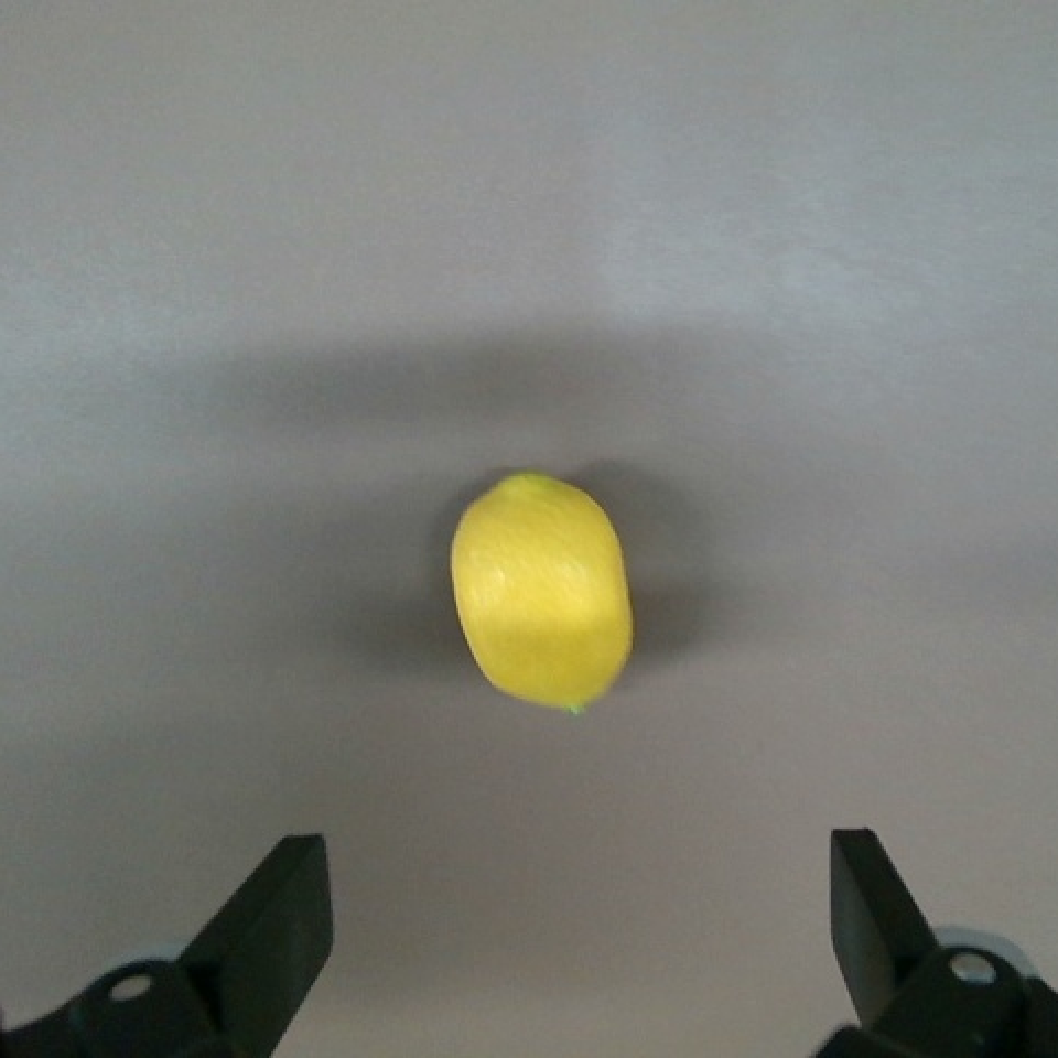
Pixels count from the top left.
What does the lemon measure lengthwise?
8.4cm
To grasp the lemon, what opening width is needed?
5.9cm
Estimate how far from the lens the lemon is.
28.1cm
